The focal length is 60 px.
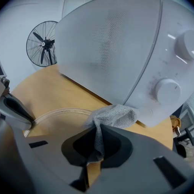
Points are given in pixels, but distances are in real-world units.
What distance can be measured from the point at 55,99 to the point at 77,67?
0.123 meters

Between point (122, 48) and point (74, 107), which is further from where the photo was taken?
point (74, 107)

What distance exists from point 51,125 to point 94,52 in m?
0.186

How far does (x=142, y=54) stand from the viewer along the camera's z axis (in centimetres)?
5.6

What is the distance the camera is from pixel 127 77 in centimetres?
8.9

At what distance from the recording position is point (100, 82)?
0.135 metres

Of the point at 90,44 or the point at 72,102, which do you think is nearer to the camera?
the point at 90,44

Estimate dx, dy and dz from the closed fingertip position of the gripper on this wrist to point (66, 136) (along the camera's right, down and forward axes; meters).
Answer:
(-0.057, 0.028, -0.012)

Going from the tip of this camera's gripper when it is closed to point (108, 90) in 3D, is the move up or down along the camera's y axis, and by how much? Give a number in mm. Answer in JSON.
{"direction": "up", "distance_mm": 68}

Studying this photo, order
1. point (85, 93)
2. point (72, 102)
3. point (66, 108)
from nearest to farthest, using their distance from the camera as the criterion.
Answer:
point (66, 108) < point (72, 102) < point (85, 93)

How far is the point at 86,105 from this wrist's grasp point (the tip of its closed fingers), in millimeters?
63

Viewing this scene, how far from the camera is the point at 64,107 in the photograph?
0.485ft

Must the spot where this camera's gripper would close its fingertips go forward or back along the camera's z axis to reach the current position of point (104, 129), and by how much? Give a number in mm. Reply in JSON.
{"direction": "back", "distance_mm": 24}

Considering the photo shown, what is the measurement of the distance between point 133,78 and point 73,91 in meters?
0.184

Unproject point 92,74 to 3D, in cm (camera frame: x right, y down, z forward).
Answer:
(-1.2, -5.6, 13.8)

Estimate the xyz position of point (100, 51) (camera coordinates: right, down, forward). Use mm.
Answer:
(7, -87, 93)

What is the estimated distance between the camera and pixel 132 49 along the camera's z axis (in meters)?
0.062

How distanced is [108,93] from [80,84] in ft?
0.354

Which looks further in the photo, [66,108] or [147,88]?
[66,108]

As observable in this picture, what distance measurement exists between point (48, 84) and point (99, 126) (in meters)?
0.285

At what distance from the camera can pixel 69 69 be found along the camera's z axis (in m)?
0.192

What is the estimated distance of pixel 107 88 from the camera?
0.132m

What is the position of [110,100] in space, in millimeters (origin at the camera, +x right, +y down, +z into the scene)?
(35, 10, 144)

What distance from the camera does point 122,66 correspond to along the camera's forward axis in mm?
85

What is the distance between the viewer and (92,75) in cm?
13.9

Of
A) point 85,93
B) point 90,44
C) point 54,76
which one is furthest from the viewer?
point 54,76

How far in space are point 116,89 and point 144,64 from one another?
0.071 metres
